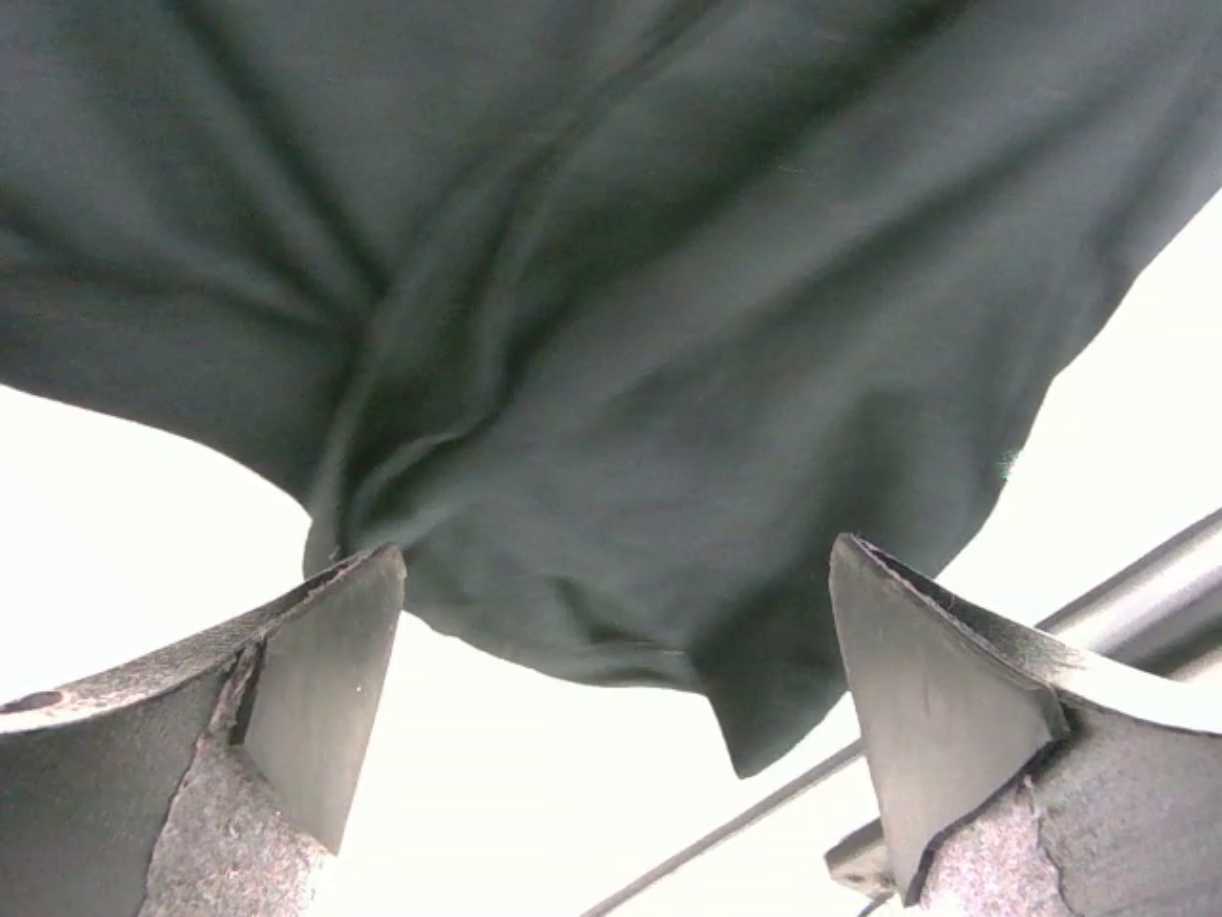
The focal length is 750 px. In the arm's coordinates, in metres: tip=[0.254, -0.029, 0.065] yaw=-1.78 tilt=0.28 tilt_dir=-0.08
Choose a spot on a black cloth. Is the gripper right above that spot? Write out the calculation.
Black cloth: at (600, 304)
Spot straight below the gripper: (620, 446)
Offset right in the picture: about -0.004 m
Offset up in the picture: about 0.038 m
Picture right, in the arm's axes = (cos(yaw), sin(yaw)) = (cos(-1.78), sin(-1.78)) = (-0.208, -0.978)
Picture up, in the arm's axes = (-sin(yaw), cos(yaw)) = (0.978, -0.208)
Move = offset right * picture right + offset up * picture up = -0.004 * (-0.208, -0.978) + 0.038 * (0.978, -0.208) = (0.038, -0.004) m
Goal = tip + move = (0.254, -0.029) + (0.038, -0.004) = (0.292, -0.033) m
Distance to move = sqrt(0.038^2 + (-0.004)^2) = 0.038 m
Lined up (within 0.02 m)? 0.038 >= 0.02, so no
